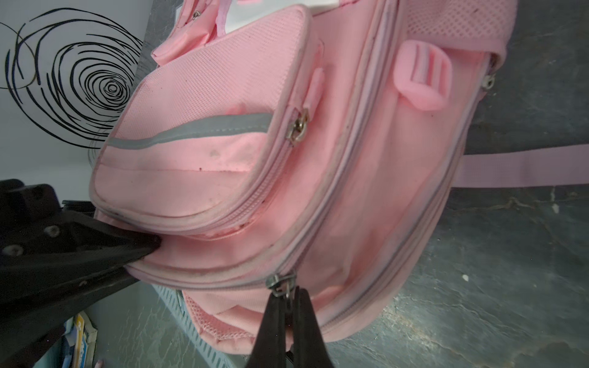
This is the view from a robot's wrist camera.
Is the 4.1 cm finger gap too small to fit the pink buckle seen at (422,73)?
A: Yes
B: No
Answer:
B
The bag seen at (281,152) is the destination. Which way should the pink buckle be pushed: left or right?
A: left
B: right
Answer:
A
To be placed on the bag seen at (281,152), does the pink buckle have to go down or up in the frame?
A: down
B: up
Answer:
A
